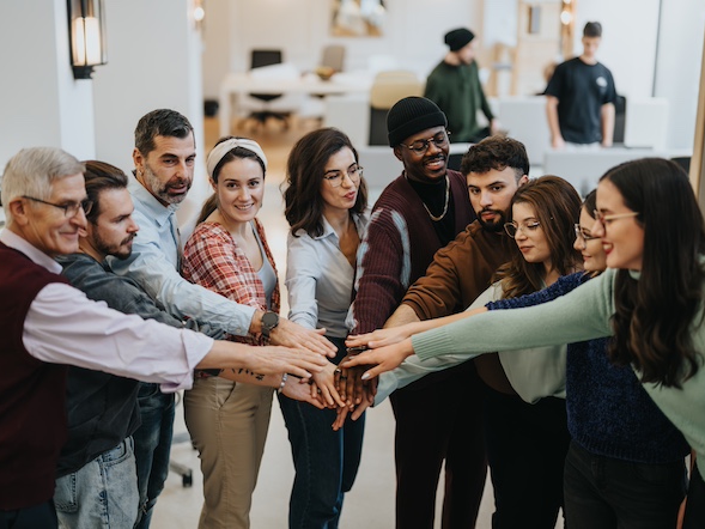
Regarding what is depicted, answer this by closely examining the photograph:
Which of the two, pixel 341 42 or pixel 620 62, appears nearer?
pixel 620 62

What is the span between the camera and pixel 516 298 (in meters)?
2.29

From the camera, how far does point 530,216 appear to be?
92.6 inches

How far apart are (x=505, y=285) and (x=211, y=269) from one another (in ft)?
2.60

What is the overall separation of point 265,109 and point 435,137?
11199mm

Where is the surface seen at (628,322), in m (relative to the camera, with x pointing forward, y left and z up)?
(1.87, -0.55, -0.12)

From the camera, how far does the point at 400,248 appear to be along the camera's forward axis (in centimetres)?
268

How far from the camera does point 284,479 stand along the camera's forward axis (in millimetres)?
3910

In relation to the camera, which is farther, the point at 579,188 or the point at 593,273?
the point at 579,188

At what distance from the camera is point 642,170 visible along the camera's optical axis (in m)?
1.79

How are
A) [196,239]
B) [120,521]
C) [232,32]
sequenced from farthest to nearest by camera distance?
[232,32], [196,239], [120,521]

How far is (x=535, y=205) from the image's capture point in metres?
2.35

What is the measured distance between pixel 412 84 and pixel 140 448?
765 cm

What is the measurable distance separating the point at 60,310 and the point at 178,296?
59cm

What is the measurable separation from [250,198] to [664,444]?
1.26 m

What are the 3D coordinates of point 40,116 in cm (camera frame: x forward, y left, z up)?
(430, 144, 68)

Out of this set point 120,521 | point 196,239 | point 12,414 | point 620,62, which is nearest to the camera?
point 12,414

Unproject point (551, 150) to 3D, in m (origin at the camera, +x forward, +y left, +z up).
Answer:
(7.84, -1.66, 0.96)

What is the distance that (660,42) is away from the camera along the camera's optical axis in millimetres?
11190

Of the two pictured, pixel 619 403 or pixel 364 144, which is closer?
pixel 619 403

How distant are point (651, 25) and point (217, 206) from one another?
32.8 ft

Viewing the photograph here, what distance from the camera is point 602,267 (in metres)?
2.13

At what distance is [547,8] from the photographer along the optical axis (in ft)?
44.5
